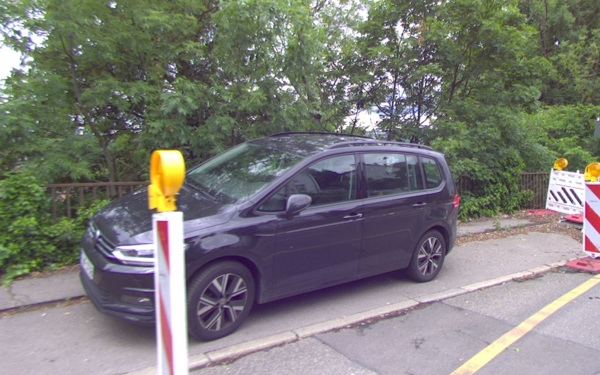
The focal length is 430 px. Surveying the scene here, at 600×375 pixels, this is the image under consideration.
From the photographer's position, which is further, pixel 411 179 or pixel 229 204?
pixel 411 179

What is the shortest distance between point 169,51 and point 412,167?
344 centimetres

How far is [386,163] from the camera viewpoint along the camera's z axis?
6469 millimetres

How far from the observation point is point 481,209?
923 centimetres

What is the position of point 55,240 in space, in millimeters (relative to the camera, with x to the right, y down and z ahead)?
(-2802, 574, 5228)

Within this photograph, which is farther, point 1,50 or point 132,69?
point 132,69

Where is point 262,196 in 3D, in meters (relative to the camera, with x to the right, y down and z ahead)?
(-0.33, 0.07, 3.86)

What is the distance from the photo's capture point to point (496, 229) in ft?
26.1

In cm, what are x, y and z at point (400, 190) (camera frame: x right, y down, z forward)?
(118, 4, 498)

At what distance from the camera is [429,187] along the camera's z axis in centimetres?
512

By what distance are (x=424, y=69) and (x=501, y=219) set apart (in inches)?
134

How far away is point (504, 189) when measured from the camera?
31.9ft

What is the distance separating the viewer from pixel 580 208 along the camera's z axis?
952 centimetres

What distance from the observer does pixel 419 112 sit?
11638 millimetres

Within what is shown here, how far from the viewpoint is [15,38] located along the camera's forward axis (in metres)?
5.54

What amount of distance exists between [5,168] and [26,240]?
4.07ft

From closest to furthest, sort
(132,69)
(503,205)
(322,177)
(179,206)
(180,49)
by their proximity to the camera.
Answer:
(179,206) → (322,177) → (180,49) → (132,69) → (503,205)

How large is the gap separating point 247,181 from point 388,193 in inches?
71.8

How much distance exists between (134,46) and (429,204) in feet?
14.3

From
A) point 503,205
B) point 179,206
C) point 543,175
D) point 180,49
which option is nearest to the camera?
point 179,206

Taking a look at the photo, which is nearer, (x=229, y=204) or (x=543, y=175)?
(x=229, y=204)

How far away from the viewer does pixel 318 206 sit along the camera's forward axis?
4215mm

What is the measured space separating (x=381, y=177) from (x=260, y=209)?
7.54 feet
